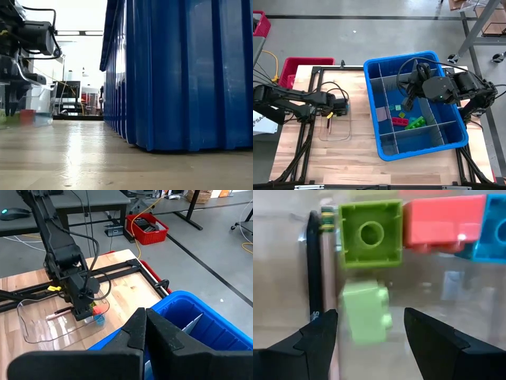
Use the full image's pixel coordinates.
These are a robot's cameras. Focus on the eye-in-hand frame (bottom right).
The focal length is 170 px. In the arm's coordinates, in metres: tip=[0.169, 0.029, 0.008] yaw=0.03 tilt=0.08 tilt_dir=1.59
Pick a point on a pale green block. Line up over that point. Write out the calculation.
Pale green block: pixel (366, 316)
Going straight down, the gripper lands at: (372, 316)
Gap right in the image ~ -0.005 m
Gap up in the image ~ 0.002 m
Image right, in the arm's axes = (cos(yaw), sin(yaw)) = (cos(0.03), sin(0.03)) = (1.000, 0.030)
Image up, in the arm's axes = (-sin(yaw), cos(yaw)) = (-0.030, 1.000)
Move = gap right * image right + gap up * image up = -0.005 * (1.000, 0.030) + 0.002 * (-0.030, 1.000) = (-0.005, 0.002) m
Goal = tip + move = (0.169, 0.029) + (-0.005, 0.002) = (0.164, 0.031) m
Distance to move = sqrt((-0.005)**2 + 0.002**2) = 0.005 m
Lined up before the move (within 0.02 m)? 0.005 < 0.02, so yes
